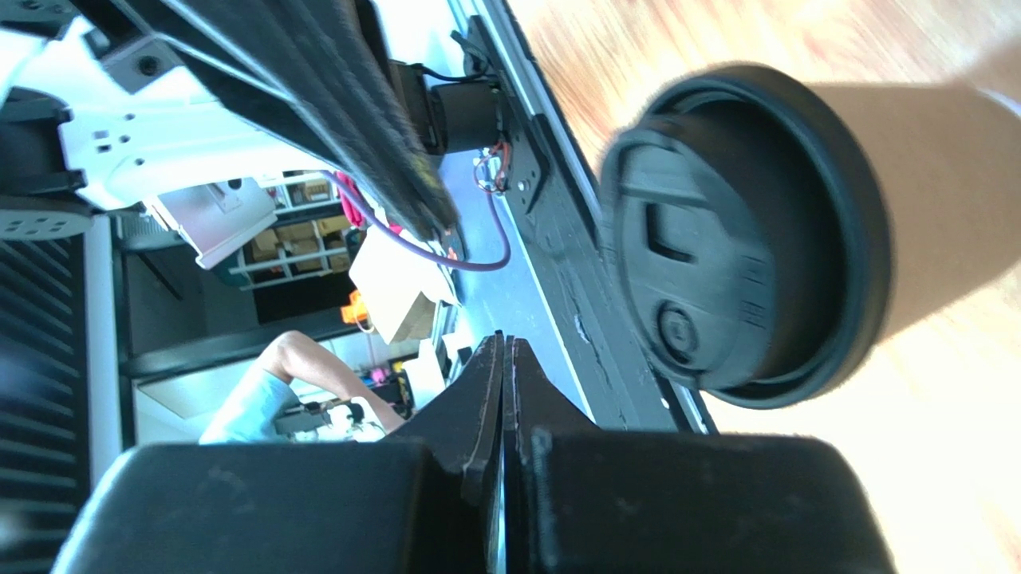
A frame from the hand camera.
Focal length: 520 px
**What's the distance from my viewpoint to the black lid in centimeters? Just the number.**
10.6

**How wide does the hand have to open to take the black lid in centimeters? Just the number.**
7.0

